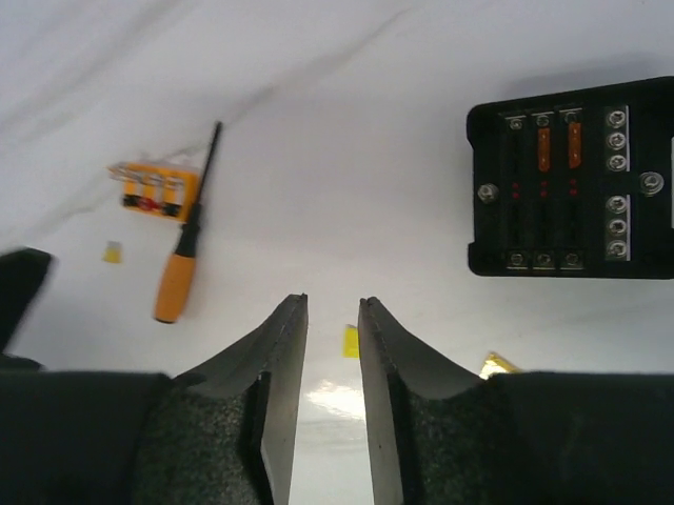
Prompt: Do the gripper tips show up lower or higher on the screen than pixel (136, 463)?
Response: higher

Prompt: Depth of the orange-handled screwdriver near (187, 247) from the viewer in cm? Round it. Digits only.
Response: 32

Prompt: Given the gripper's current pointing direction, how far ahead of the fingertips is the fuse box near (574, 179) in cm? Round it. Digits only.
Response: 7

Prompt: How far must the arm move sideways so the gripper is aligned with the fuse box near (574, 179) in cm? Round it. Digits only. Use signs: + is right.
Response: 12

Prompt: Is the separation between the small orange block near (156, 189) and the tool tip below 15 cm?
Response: no

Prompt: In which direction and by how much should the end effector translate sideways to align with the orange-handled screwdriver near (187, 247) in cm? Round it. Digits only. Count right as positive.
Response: -11

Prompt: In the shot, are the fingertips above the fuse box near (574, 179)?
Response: no

